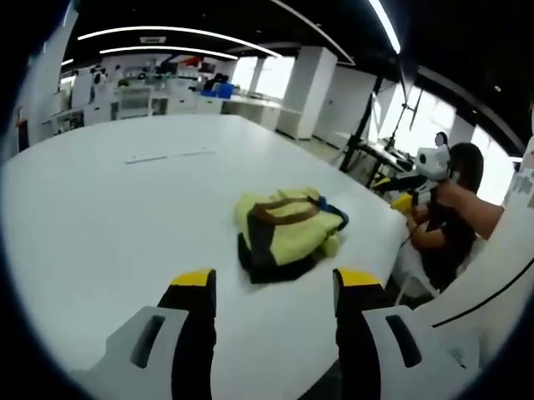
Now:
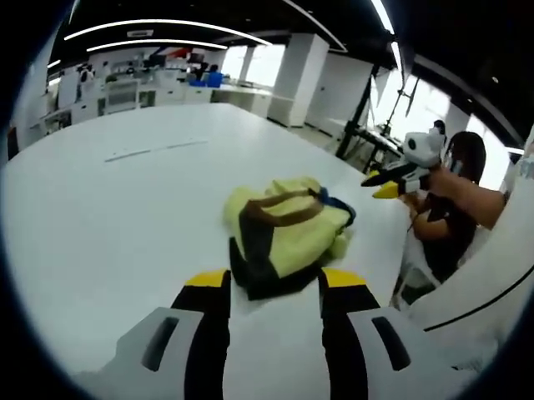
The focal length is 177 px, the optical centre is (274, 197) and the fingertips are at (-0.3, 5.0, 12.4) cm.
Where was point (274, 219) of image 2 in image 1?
[276, 219]
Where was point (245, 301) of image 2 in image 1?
[248, 283]
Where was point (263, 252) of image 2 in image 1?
[265, 245]
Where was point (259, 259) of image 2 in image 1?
[262, 250]
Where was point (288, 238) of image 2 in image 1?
[286, 235]
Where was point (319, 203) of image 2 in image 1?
[315, 208]
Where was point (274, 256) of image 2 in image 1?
[274, 247]
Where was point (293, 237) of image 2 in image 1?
[290, 234]
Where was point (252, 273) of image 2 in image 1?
[255, 261]
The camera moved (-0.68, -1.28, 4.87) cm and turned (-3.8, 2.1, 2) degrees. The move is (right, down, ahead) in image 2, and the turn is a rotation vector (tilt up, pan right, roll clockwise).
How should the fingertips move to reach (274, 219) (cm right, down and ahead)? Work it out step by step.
In image 1: (276, 219)
Lens distortion: small
Corrected for the turn = (276, 219) rotated by (3.8, -2.1, -2) degrees = (270, 207)
Shift in y = 207 − 219 = -12 px
Pixels from centre = 207 − 197 = 10 px
Depth = (focal length × move down − pixels from centre × move ahead) ÷ shift = (177 × (-1.28) − 10 × 4.87) ÷ (-12) = (-226.56 − 48.7) ÷ (-12) = -275.26 ÷ (-12) = 22.9 cm
Right of the camera = (x − centre x) × depth ÷ focal length = (274 − 274) × 22.9 ÷ 177 = 0.0 cm
Down from the camera = (y − centre y) × depth ÷ focal length = (219 − 197) × 22.9 ÷ 177 = 2.8 cm
Offset = (right, down, depth) − fingertips = (0.0, 2.8, 22.9) − (-0.3, 5.0, 12.4) = (0.3, -2.2, 10.5) cm
Would closing now pinch that exact spot? no
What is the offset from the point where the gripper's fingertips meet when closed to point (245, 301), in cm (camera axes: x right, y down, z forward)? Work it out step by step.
In image 1: (248, 283)
Lens distortion: too large to triangulate
Estimated depth ≈ 16.9 cm
Right of the camera ≈ -3.1 cm
Down from the camera ≈ 11.4 cm
Offset = (right, down, depth) − fingertips = (-3.1, 11.4, 16.9) − (-0.3, 5.0, 12.4) = (-2.8, 6.4, 4.5) cm
Would closing now pinch that exact spot? no
